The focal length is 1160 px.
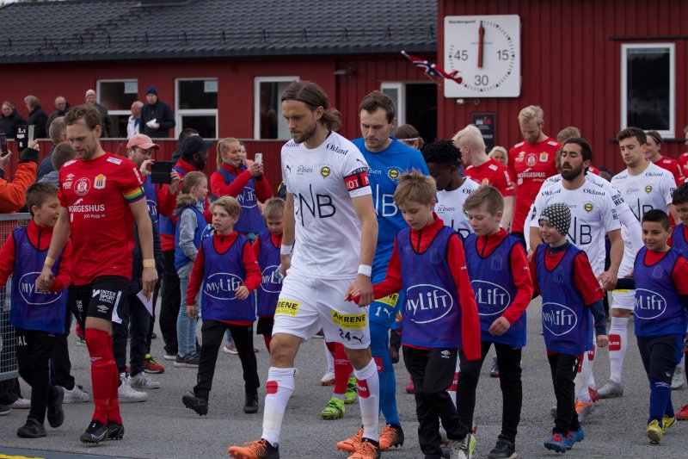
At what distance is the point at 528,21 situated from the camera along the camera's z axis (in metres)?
20.9

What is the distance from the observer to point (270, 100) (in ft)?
85.1

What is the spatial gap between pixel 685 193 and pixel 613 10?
12502mm

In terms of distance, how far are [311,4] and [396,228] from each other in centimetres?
2088

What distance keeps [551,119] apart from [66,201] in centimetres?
1482

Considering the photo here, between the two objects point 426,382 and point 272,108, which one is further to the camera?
point 272,108

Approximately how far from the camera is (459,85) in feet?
70.6

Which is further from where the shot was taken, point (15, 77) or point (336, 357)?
point (15, 77)

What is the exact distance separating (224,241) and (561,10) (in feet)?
42.2

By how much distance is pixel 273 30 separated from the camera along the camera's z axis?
2591 centimetres

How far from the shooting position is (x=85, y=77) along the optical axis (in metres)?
27.4

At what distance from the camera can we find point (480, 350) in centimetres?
676

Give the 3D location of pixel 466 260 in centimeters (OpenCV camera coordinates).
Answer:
(80, 20, 755)

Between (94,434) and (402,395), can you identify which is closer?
(94,434)

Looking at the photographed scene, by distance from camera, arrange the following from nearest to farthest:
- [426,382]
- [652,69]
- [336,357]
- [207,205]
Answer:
[426,382] < [336,357] < [207,205] < [652,69]

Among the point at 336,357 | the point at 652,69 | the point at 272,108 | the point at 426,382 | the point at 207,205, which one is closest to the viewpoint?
the point at 426,382

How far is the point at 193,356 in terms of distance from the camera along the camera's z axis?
11336mm

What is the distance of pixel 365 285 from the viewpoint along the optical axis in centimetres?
682

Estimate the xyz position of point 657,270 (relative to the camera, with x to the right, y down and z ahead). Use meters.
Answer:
(2.21, 0.29, 8.14)

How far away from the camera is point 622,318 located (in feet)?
32.2

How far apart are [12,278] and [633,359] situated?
20.2 feet

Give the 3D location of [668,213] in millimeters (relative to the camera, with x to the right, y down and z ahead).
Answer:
(3190, -161, 11367)

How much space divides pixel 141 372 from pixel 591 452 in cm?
429
